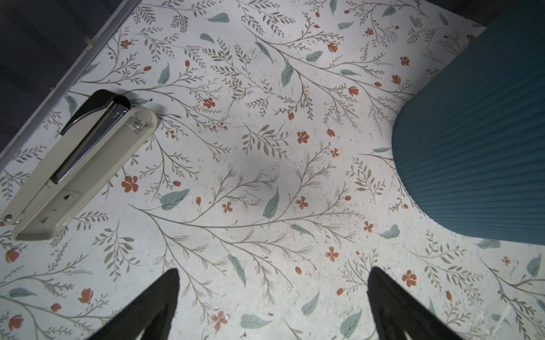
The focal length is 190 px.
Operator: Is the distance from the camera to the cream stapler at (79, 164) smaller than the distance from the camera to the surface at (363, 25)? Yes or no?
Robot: Yes.
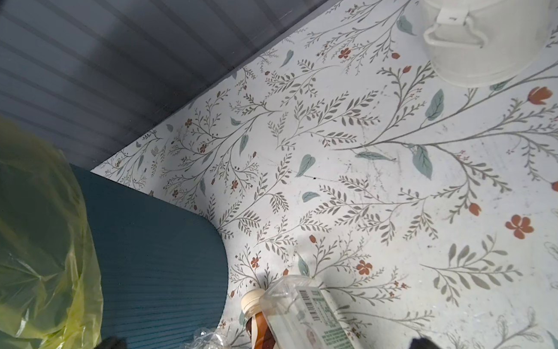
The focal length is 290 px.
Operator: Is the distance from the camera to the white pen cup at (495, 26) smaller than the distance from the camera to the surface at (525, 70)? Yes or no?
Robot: Yes.
